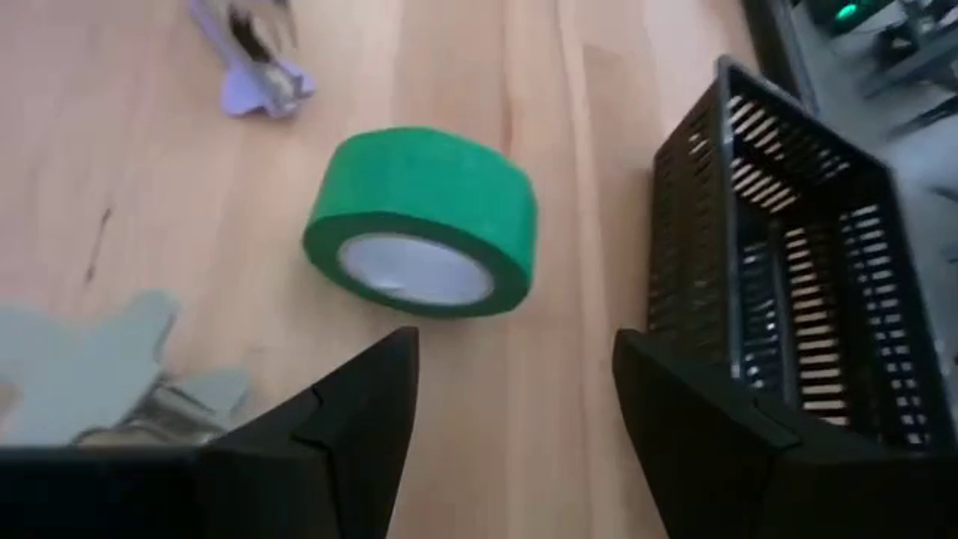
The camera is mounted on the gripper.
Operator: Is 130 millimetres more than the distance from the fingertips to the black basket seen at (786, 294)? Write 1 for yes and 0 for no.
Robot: 0
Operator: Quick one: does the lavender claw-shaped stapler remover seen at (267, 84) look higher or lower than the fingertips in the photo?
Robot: Higher
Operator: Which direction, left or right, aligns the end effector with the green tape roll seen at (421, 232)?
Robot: Left
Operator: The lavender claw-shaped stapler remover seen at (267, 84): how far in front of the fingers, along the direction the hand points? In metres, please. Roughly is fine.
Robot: 0.07 metres
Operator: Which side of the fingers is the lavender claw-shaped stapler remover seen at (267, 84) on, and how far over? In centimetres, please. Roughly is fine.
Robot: 8 centimetres to the left
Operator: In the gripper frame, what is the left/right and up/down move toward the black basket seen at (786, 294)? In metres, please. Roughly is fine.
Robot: 0.14 metres to the right, 0.04 metres down
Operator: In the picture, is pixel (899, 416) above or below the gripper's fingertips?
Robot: Below
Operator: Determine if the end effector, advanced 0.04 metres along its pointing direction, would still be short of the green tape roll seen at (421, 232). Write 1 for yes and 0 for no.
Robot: 0
